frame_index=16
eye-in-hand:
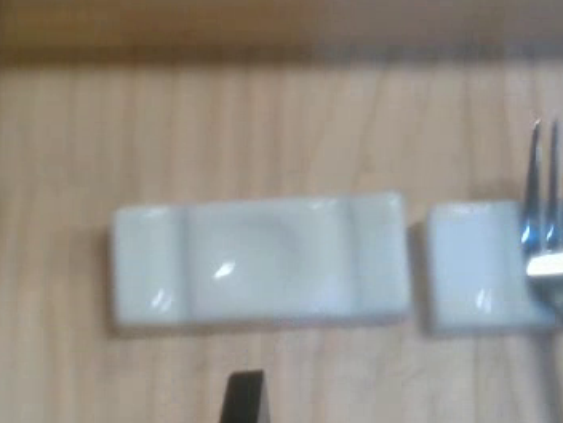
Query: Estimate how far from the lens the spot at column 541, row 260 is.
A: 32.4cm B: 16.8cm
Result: A
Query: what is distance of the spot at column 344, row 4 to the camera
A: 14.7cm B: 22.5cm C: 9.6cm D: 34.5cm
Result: D
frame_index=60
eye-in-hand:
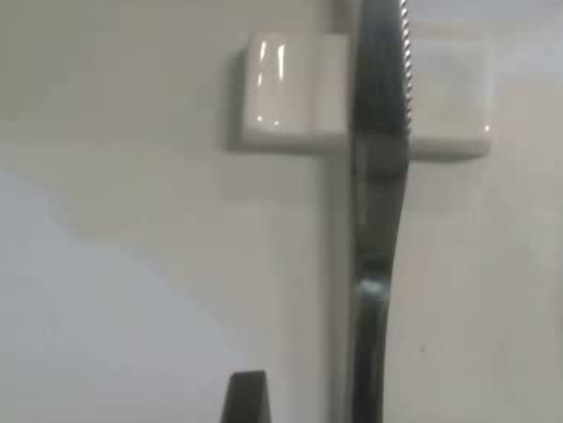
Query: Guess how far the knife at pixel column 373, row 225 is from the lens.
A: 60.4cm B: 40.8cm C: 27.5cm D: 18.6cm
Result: C
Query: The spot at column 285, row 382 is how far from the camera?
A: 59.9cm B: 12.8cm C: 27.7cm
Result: C
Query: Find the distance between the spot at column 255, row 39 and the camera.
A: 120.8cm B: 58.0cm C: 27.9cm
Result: C
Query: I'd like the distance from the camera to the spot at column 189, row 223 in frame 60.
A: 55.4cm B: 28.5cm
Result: B
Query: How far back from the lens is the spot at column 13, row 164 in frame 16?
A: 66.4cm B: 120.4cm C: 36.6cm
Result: C
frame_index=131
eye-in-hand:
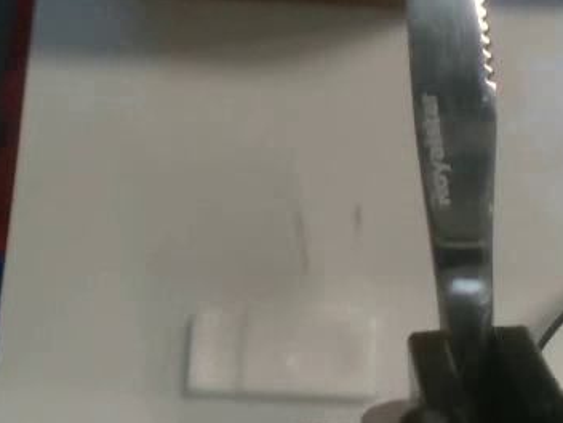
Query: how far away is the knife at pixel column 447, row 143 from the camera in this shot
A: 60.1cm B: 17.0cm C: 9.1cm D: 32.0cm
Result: B
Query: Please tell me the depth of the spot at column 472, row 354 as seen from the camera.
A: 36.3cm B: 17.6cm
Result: B
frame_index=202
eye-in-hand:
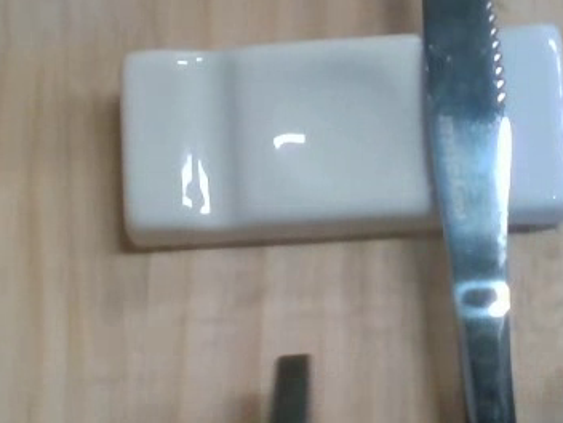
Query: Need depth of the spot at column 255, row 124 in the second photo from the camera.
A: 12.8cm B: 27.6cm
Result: B
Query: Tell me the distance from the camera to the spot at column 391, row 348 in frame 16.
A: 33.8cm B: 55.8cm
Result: A
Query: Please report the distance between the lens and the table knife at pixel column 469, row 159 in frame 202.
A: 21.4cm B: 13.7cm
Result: A
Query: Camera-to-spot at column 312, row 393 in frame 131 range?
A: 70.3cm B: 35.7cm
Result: B
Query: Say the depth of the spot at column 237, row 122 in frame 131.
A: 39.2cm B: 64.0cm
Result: A
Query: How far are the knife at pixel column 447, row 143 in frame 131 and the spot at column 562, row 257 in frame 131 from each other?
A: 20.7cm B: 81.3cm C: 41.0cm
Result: A
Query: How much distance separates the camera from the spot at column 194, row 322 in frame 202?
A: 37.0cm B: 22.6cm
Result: B
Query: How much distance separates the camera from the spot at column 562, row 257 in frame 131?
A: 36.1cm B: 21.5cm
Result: A
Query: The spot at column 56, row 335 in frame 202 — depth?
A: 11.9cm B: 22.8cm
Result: B
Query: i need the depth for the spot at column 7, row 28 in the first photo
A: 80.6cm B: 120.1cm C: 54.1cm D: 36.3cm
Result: D
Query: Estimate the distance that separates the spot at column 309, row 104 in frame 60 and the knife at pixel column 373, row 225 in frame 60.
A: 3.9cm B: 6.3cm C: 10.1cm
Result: A
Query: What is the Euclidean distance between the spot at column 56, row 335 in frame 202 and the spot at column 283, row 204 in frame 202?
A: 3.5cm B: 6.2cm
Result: B
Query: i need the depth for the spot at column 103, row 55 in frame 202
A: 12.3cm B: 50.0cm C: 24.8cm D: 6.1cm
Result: C
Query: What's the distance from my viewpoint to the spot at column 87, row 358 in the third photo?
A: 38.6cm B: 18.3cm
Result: A
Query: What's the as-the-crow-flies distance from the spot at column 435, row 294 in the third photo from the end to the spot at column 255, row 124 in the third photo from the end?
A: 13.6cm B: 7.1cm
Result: B
